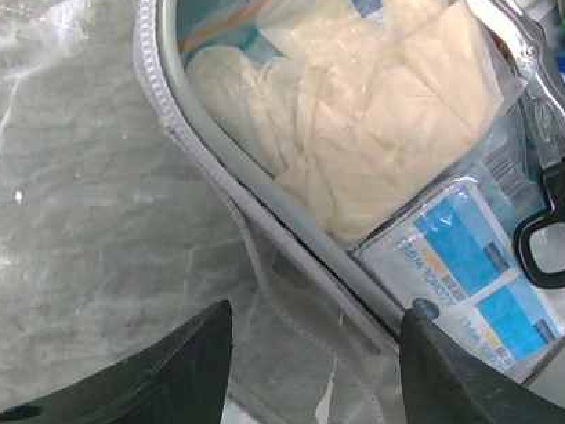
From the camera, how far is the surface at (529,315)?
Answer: The camera is 21.9 cm from the surface at (529,315).
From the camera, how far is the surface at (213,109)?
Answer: The camera is 17.4 cm from the surface at (213,109).
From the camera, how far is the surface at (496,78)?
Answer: The camera is 19.2 cm from the surface at (496,78).
